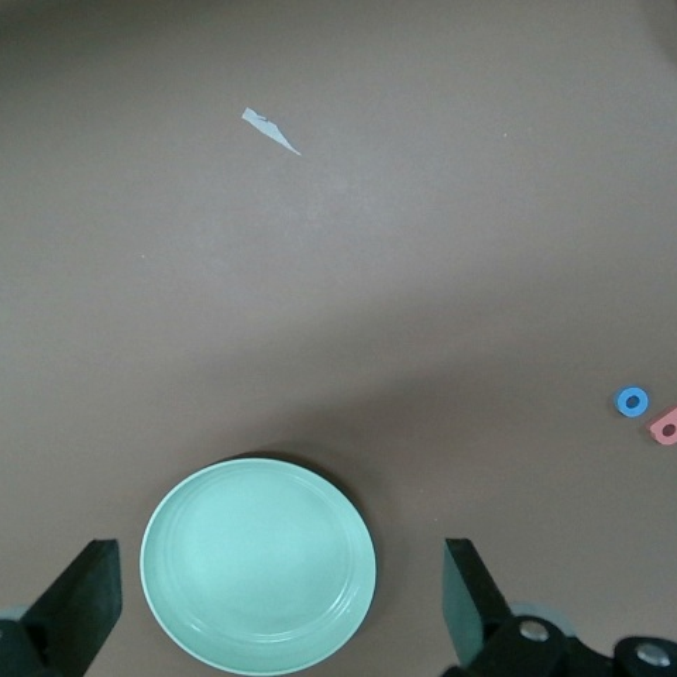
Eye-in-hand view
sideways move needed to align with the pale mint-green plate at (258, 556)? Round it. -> Left 0.04 meters
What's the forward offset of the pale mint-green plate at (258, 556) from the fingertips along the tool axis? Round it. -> 0.30 meters
